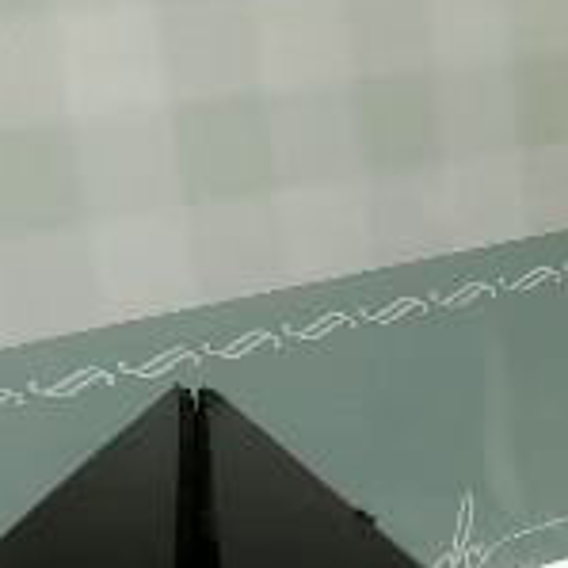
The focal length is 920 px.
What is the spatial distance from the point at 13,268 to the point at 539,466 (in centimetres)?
25.1

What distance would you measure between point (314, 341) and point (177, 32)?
134mm

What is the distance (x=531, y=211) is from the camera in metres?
0.415

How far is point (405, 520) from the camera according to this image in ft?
1.311

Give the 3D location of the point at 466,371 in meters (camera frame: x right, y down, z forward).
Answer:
(0.080, 0.038, 0.408)

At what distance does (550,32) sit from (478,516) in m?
0.215

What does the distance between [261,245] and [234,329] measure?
0.115 ft

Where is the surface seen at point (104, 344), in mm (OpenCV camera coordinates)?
(-67, 23, 342)

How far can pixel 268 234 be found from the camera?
1.202 ft

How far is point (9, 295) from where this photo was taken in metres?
0.327

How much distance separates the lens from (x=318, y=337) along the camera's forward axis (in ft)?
1.242

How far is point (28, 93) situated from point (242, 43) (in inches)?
3.35

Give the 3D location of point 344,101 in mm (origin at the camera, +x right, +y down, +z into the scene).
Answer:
(25, -74, 374)

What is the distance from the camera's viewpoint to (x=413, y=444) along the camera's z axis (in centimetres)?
39.9

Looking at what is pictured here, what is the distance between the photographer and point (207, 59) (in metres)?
0.350

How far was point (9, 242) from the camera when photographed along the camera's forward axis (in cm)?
32.6

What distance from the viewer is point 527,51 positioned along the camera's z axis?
40.6 centimetres

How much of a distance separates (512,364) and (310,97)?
151 millimetres
